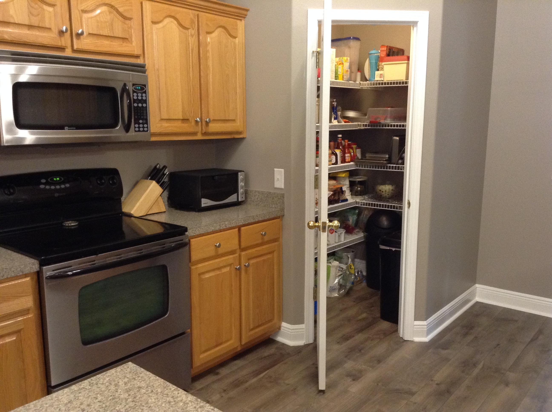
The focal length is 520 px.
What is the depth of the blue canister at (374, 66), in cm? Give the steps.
Opposite edges: (374, 48), (374, 80)
Actual size ≈ 26.2 cm
Size in pixels = 80 − 48 = 32 px
Depth = focal length × actual size / size in pixels = 520 × 26.2 / 32 = 425.8 cm
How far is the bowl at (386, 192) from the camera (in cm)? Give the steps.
Opposite edges: (375, 191), (395, 191)
Actual size ≈ 17.6 cm
Size in pixels = 395 − 375 = 20 px
Depth = focal length × actual size / size in pixels = 520 × 17.6 / 20 = 457.6 cm
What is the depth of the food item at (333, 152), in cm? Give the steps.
Opposite edges: (330, 141), (335, 164)
Actual size ≈ 19.1 cm
Size in pixels = √((335 − 330)² + (164 − 141)²) = 24 px
Depth = focal length × actual size / size in pixels = 520 × 19.1 / 24 = 413.8 cm
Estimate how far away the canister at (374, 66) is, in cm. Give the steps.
Opposite edges: (374, 48), (374, 80)
Actual size ≈ 26.2 cm
Size in pixels = 80 − 48 = 32 px
Depth = focal length × actual size / size in pixels = 520 × 26.2 / 32 = 425.8 cm
